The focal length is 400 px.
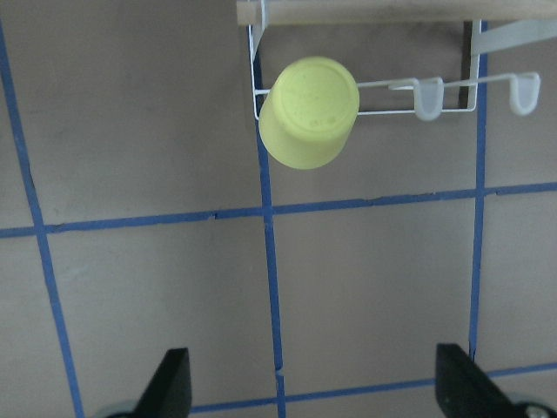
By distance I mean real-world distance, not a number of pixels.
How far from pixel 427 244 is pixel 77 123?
398 millimetres

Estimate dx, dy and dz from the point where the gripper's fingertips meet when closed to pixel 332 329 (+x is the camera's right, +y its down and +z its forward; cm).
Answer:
(4.8, 8.6, 31.8)

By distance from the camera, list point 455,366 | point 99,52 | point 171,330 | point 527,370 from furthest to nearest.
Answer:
point 527,370 > point 171,330 > point 99,52 > point 455,366

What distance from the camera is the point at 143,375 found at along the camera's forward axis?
470 millimetres

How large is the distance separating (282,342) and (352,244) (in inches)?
5.68

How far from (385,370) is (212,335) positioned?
0.217 m

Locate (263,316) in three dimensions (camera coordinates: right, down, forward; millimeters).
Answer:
(-23, 128, 466)

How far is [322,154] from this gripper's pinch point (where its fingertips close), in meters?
0.167

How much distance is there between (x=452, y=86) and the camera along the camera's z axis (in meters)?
0.424

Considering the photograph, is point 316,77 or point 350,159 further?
point 350,159

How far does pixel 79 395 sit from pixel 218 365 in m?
0.166

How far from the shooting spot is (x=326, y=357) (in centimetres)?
48.5

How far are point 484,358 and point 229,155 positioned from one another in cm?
40.3

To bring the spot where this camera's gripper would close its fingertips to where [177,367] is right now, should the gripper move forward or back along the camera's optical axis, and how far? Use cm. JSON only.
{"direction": "back", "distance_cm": 3.0}

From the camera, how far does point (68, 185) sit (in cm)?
41.4

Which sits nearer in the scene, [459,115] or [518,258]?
[459,115]

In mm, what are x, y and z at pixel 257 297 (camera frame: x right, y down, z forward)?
(-30, 104, 460)

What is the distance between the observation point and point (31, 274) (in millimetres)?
432

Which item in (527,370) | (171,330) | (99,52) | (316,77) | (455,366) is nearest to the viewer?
(455,366)

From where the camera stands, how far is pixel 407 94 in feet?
1.381

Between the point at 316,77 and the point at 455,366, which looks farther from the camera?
the point at 316,77

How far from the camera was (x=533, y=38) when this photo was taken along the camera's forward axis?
32.9 centimetres

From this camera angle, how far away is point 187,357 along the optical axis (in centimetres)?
14.3

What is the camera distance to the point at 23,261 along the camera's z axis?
16.84 inches

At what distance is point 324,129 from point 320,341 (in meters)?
0.304

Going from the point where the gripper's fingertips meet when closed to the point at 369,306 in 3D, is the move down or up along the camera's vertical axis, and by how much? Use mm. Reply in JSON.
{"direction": "down", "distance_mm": 57}

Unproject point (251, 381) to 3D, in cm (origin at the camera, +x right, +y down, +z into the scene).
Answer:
(-3.8, 21.1, 48.4)
